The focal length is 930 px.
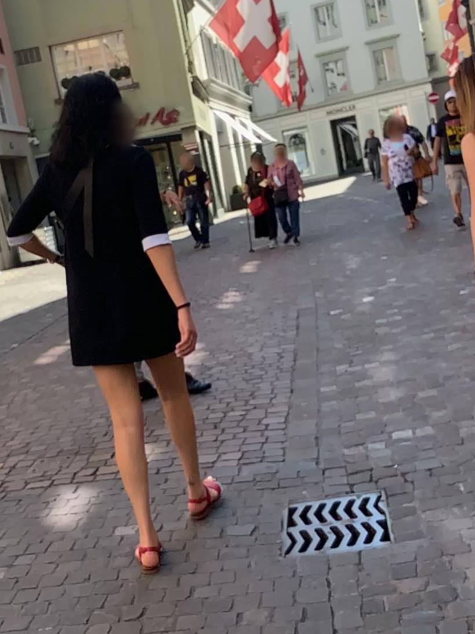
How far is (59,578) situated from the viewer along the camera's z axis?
3227 millimetres

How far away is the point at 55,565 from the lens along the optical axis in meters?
3.35

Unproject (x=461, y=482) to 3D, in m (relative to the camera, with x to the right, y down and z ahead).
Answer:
(0.83, 0.61, 3.52)

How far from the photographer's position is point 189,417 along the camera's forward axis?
143 inches

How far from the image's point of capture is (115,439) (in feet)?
10.5

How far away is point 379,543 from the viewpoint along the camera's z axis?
10.4 ft

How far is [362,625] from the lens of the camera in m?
2.62

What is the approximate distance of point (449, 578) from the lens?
2803mm

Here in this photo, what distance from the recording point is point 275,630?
105 inches

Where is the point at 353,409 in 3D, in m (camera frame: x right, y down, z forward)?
(0.59, 0.47, 4.76)

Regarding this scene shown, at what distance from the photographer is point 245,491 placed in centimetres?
384
